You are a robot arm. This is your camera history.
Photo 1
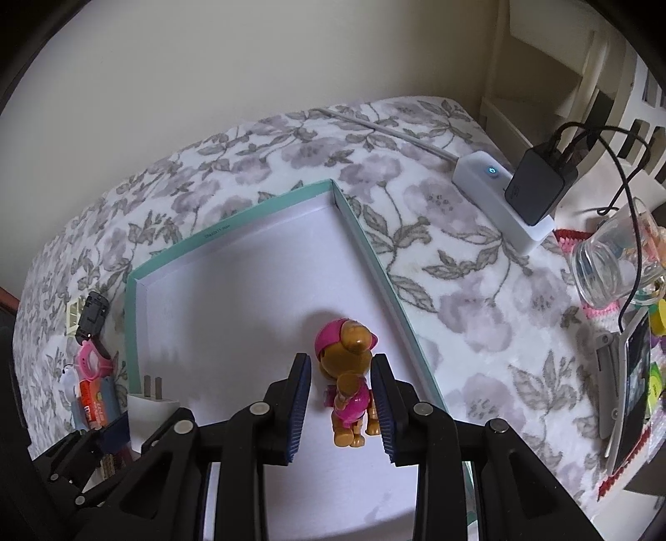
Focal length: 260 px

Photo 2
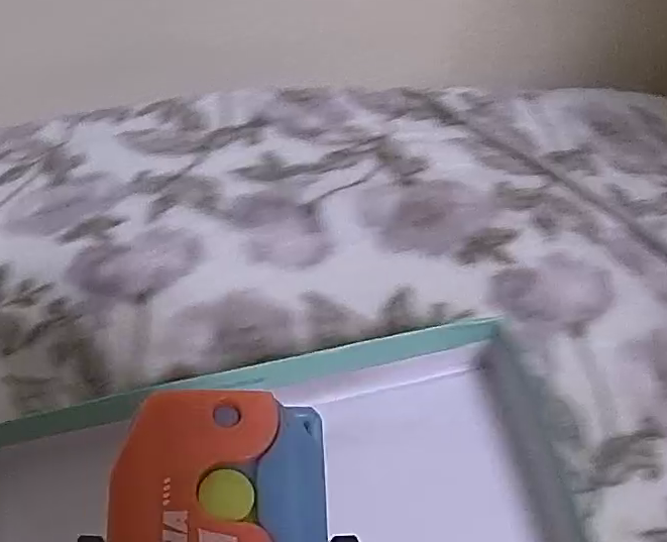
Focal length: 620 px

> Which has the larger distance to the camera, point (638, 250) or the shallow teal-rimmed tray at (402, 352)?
point (638, 250)
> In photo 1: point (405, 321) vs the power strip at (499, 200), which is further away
the power strip at (499, 200)
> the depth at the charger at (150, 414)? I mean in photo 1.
11.4 centimeters
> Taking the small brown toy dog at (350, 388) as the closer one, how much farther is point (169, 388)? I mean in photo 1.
5.4 centimeters
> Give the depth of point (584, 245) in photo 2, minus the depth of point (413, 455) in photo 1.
24.7 centimeters
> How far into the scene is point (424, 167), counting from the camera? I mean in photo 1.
24.0 centimeters
